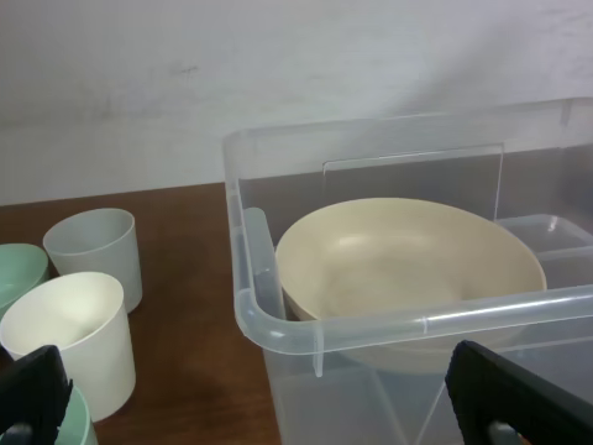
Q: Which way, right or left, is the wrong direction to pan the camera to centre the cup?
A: right
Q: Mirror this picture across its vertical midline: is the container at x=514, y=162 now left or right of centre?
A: left
